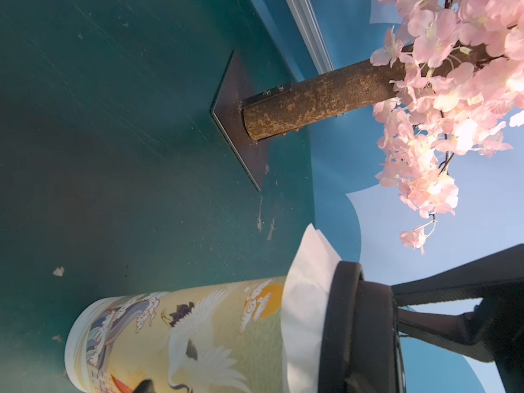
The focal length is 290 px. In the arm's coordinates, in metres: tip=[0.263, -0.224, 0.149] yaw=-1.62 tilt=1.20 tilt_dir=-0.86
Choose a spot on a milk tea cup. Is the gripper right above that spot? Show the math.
Milk tea cup: at (199, 339)
Spot straight below the gripper: (23, 334)
Gap right in the picture ≈ 0.019 m
Gap up in the picture ≈ 0.004 m
Picture right, in the arm's axes = (cos(yaw), sin(yaw)) = (cos(-1.62), sin(-1.62)) = (-0.049, -0.999)
Picture up, in the arm's axes = (-sin(yaw), cos(yaw)) = (0.999, -0.049)
Move = gap right · picture right + gap up · picture up = 0.019 · (-0.049, -0.999) + 0.004 · (0.999, -0.049) = (0.003, -0.019) m
New position = tip + move = (0.263, -0.224) + (0.003, -0.019) = (0.266, -0.243) m
Length of the move = √(0.003² + (-0.019)²) = 0.019 m
Lined up (within 0.02 m)? 0.019 < 0.02, so yes
